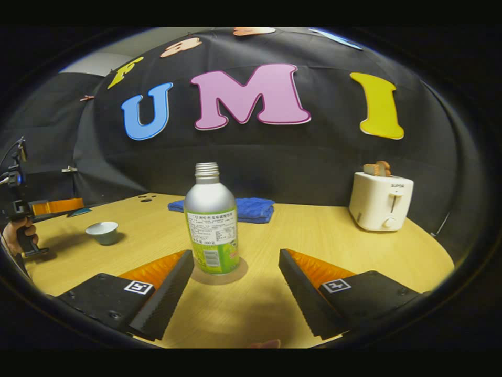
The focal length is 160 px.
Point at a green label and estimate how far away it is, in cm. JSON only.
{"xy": [212, 226], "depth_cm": 18.5}
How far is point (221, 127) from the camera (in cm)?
47.9
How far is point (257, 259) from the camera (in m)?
0.24
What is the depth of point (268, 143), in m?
0.46
